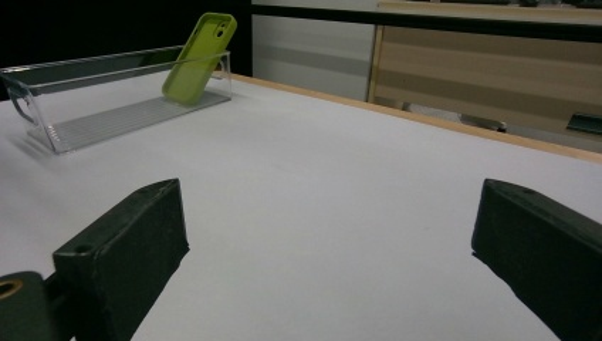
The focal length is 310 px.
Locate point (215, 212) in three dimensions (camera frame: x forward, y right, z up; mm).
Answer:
(252, -70, -34)

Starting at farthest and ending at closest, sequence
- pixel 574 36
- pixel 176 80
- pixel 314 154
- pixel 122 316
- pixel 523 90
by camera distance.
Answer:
pixel 523 90, pixel 574 36, pixel 176 80, pixel 314 154, pixel 122 316

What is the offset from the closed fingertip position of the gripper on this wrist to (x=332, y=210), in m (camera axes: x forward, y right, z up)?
(0.145, 0.018, -0.027)

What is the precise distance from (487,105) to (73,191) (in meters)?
1.48

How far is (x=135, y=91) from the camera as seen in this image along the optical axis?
1.211 ft

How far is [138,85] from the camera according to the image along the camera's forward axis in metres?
0.37

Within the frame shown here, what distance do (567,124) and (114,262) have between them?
5.155 ft

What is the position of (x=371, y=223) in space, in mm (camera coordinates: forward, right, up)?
(244, 56, -42)

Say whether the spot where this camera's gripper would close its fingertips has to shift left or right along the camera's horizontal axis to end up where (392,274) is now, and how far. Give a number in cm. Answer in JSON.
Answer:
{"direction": "right", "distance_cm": 5.1}

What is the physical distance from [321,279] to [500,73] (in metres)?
1.39

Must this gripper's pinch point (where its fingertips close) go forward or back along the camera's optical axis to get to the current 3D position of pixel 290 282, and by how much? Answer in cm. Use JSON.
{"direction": "forward", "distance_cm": 8.2}

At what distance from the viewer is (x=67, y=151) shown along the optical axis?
0.33 m

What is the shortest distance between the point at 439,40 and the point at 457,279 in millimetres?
1360

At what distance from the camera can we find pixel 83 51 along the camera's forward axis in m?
1.02

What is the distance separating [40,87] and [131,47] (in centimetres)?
101.4

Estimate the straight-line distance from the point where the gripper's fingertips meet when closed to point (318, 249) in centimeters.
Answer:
11.8

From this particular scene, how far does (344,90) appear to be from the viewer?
5.308ft

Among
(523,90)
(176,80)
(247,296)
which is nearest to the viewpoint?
(247,296)

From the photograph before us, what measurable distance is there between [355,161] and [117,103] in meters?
0.28

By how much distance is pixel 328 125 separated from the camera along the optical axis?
0.42m

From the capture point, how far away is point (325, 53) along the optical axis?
1589mm

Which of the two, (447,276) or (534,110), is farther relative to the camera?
(534,110)

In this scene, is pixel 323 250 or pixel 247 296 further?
pixel 323 250

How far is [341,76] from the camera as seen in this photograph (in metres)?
1.59

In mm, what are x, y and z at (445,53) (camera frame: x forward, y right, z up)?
(1316, 620, 501)

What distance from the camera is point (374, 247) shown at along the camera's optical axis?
0.725ft

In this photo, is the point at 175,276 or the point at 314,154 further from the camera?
the point at 314,154
